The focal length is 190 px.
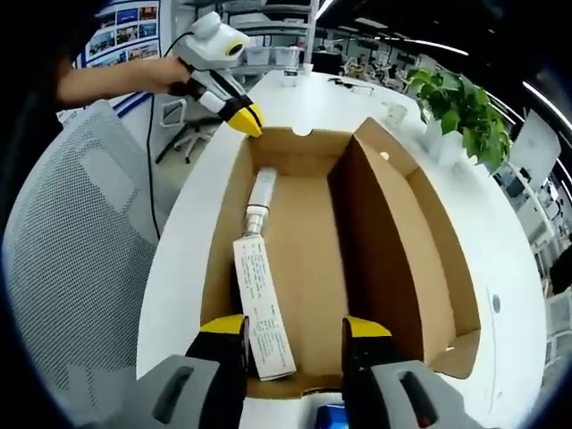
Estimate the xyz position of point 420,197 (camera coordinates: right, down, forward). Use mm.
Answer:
(219, -55, 274)

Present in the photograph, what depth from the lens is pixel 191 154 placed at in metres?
1.59

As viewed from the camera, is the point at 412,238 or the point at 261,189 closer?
the point at 412,238

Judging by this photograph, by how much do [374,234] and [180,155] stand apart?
2055 millimetres

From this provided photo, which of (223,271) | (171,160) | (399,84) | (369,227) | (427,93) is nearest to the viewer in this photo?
(223,271)

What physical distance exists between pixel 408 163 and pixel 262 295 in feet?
1.06

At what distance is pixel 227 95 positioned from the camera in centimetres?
18.3

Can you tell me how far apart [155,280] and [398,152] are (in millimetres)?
413

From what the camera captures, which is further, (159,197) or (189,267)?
(159,197)

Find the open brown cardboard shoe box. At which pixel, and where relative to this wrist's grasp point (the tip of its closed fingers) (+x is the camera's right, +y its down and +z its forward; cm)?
(407,223), offset (10.9, -6.2, 5.0)

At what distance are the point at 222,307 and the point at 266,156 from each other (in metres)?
0.22

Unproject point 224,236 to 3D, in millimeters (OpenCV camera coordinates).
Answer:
(-62, 6, 161)

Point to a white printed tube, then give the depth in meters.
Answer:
(259,299), 0.135 meters

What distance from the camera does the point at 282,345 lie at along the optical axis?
11.6 cm

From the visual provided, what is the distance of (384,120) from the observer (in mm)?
545

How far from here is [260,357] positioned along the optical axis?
10.9 centimetres

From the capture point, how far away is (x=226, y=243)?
16.4 cm

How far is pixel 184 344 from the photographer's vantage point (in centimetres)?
15.4

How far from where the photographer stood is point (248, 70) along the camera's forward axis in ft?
4.85
